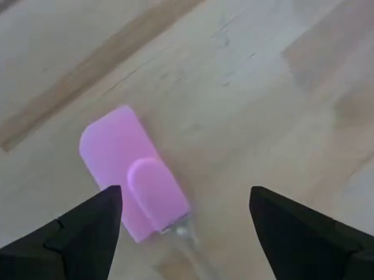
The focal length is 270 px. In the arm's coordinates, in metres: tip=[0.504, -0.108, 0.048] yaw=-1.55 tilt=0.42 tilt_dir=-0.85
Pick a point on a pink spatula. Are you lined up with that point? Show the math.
Pink spatula: at (132, 168)
Where the gripper would land: (169, 186)
Offset right in the image ~ -0.019 m
Offset up in the image ~ 0.010 m
Image right, in the arm's axes = (cos(yaw), sin(yaw)) = (cos(-1.55), sin(-1.55)) = (0.021, -1.000)
Image up, in the arm's axes = (-sin(yaw), cos(yaw)) = (1.000, 0.021)
Move = offset right * image right + offset up * image up = -0.019 * (0.021, -1.000) + 0.010 * (1.000, 0.021) = (0.010, 0.019) m
New position = tip + move = (0.504, -0.108) + (0.010, 0.019) = (0.514, -0.089) m
Length of the move = sqrt(0.010**2 + 0.019**2) = 0.021 m
Lined up (within 0.02 m)? 0.021 >= 0.02, so no
